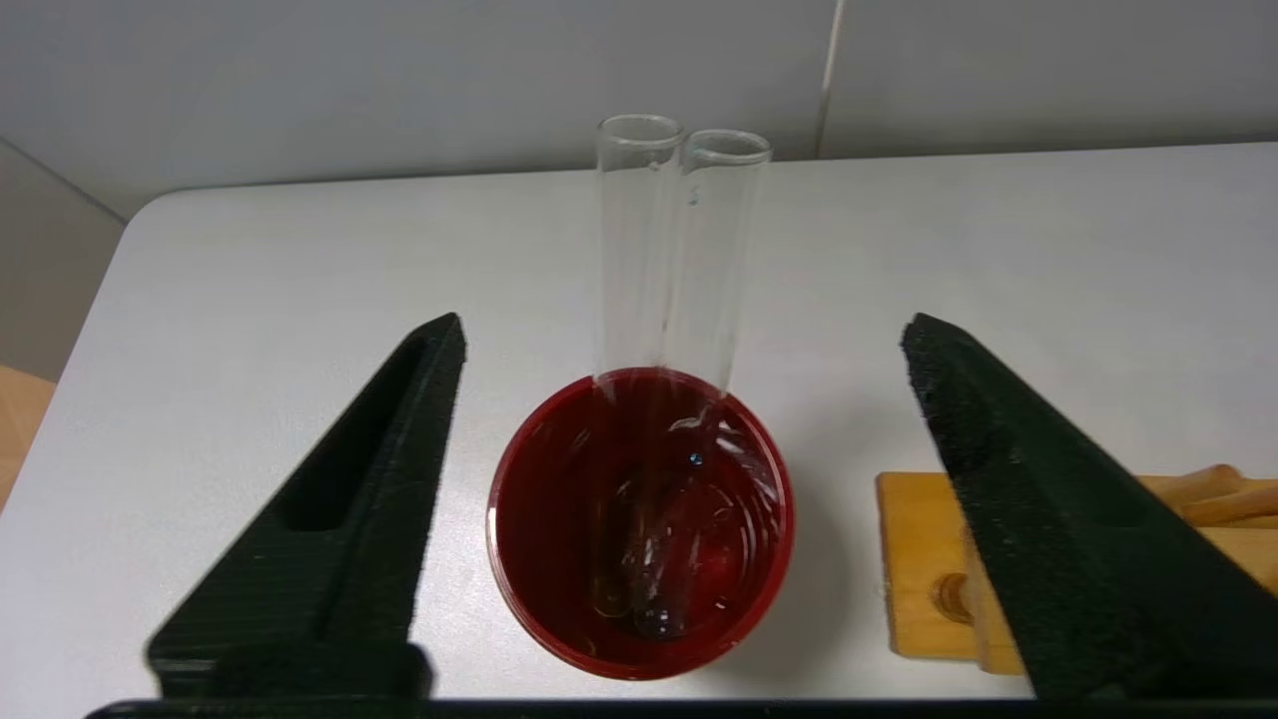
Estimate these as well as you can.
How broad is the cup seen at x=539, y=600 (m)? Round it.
0.08 meters
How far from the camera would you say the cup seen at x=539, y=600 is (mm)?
182 millimeters
